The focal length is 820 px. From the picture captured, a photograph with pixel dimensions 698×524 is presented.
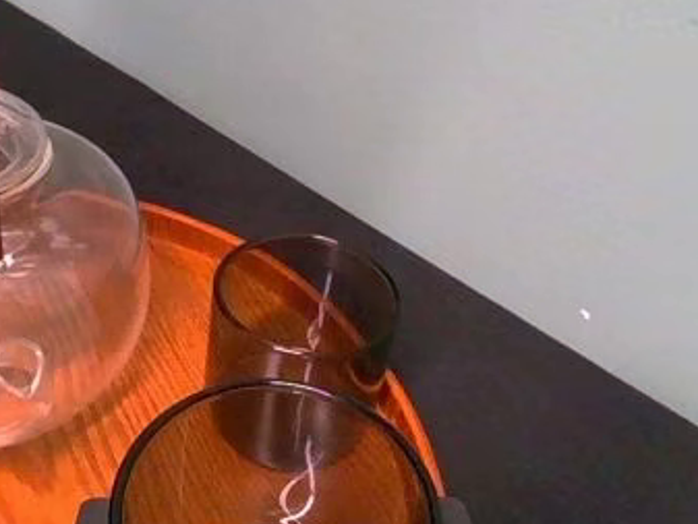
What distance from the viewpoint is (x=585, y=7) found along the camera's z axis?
0.335 m

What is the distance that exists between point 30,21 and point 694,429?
513 mm

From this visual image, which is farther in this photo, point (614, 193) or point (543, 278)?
point (543, 278)

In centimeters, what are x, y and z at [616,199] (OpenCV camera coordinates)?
(10.9, -2.5, 35.5)

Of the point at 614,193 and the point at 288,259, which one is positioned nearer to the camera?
the point at 288,259

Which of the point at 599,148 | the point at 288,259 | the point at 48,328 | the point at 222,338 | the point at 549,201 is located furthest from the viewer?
the point at 549,201

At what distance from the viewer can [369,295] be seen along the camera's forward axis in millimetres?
297

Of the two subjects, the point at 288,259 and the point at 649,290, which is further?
the point at 649,290

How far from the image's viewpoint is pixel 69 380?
262 mm

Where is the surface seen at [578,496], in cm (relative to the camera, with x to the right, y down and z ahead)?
(8.4, 8.7, 31.2)

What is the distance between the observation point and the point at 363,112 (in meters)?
0.427

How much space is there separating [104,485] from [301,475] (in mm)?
105

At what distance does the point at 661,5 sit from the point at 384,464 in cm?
22.0

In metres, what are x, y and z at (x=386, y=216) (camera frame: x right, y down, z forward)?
(0.019, -0.024, 0.441)

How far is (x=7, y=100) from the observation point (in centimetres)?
27.9

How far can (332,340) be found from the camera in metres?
0.316

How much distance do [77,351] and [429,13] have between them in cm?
22.4

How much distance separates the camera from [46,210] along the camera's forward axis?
25.9 centimetres

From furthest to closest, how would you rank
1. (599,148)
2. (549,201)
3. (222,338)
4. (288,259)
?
(549,201) > (599,148) > (288,259) > (222,338)

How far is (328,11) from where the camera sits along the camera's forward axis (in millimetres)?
418

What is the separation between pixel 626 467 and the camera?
0.328m

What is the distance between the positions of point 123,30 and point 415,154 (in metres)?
0.244

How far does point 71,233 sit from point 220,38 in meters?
0.249
